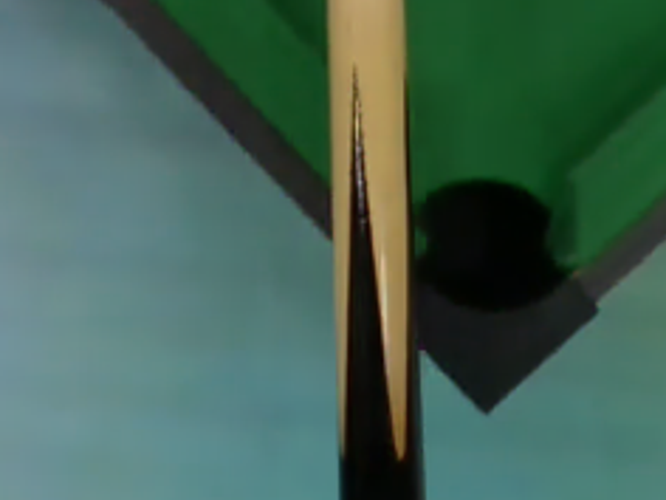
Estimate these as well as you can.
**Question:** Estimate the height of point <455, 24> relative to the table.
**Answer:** 2.1 in.

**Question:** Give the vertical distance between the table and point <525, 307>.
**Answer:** 3.0 in.

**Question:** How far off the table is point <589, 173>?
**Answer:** 2.8 in.

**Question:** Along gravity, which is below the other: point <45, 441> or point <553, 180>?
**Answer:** Point <45, 441>.

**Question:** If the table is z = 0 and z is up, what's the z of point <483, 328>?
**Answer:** 3.0 in.

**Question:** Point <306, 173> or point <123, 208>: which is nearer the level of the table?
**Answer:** Point <123, 208>.

